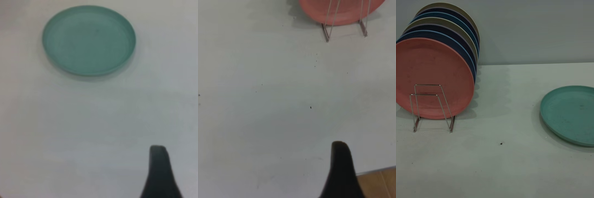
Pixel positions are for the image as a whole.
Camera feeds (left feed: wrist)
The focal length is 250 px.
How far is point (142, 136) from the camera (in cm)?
45.7
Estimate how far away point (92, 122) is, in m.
0.465
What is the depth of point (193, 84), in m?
0.524
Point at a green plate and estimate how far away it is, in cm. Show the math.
Location: (88, 40)
Endpoints: (42, 40), (135, 40)
Apparent size = 135 - 42 = 93 px
Actual size ~ 20.3 cm
Distance from the camera = focal length * actual size / apparent size = 250 * 20.3 / 93 = 54.6 cm
